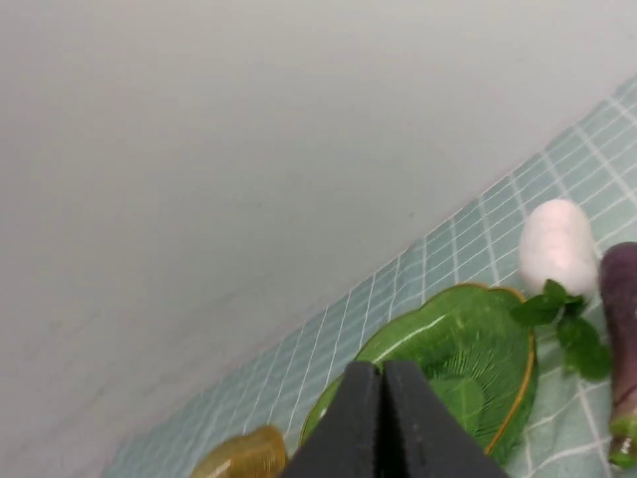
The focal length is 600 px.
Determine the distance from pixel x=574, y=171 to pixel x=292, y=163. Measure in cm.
~35 cm
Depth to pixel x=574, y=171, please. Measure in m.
~0.62 m
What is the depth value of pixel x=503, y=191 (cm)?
~72 cm
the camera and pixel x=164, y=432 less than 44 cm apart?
No
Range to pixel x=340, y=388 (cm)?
~10 cm
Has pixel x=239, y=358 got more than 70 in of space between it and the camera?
No
